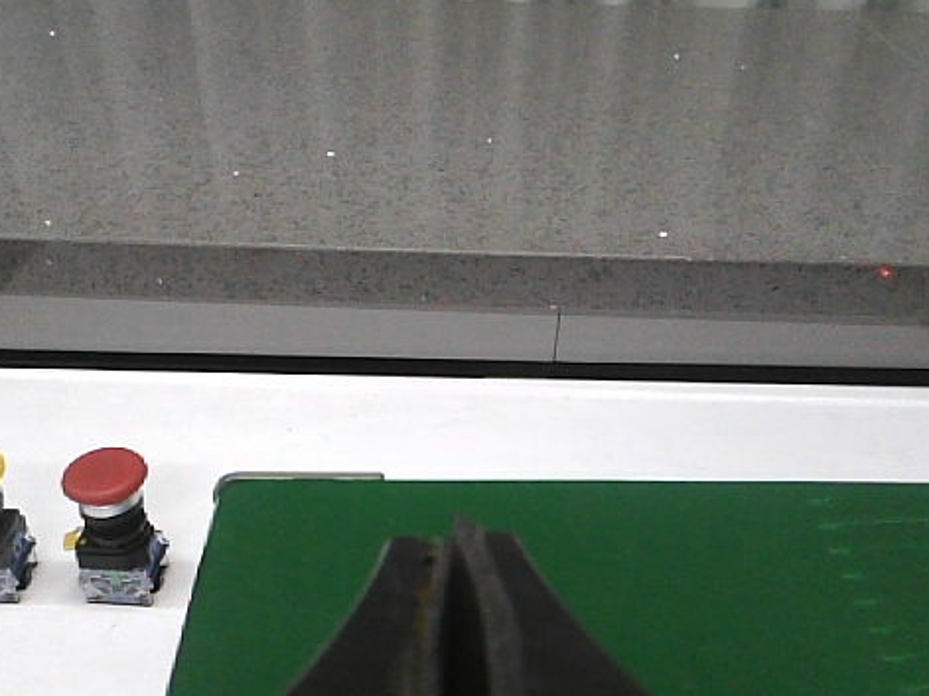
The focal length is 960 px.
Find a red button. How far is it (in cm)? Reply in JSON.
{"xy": [103, 478], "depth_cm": 45.2}
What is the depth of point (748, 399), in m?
0.641
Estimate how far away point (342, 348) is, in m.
0.650
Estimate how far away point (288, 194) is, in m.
0.668
